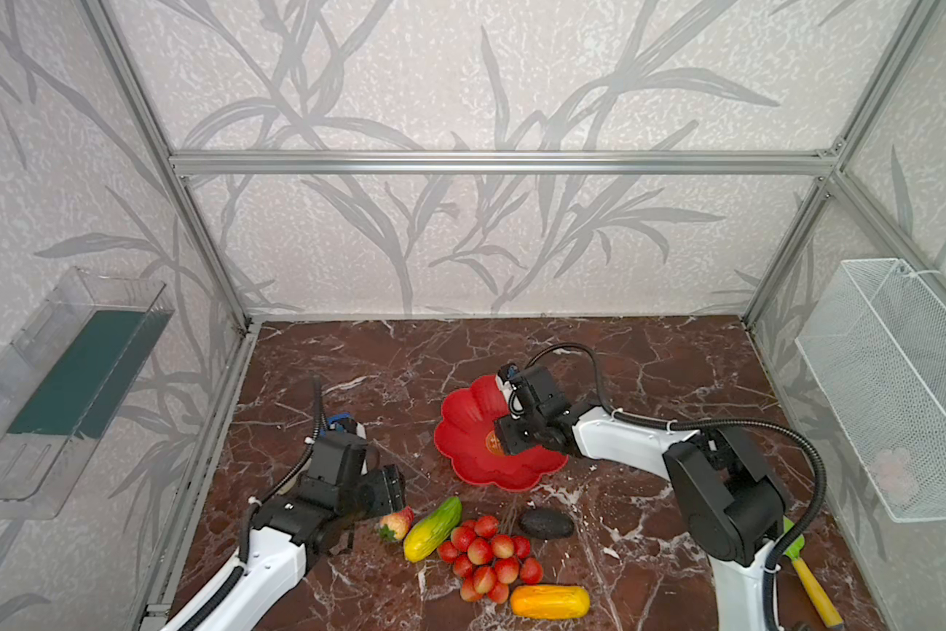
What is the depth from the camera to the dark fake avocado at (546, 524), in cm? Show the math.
Edge pixels: (519, 524), (573, 524)
Real size ~ 9.0 cm
Size in the image = 573 - 519 = 54 px
Focal length ~ 540 px
Distance from the camera = focal length * real size / size in the image = 540 * 9.0 / 54 = 90.0 cm
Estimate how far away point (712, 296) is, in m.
1.247
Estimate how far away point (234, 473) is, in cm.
98.9
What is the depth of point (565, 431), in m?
0.744
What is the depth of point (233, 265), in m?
1.154
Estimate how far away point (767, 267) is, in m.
1.171
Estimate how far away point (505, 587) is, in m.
0.822
